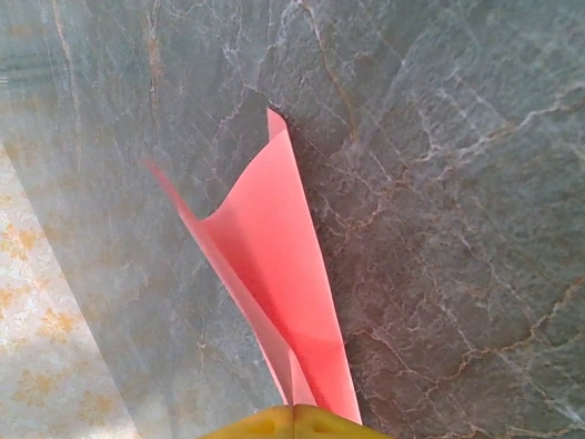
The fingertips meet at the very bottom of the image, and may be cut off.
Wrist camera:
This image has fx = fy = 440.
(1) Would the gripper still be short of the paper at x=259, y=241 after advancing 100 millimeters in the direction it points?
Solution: No.
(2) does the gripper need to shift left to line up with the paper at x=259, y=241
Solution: Yes.
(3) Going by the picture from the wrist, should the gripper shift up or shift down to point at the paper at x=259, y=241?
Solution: Up.
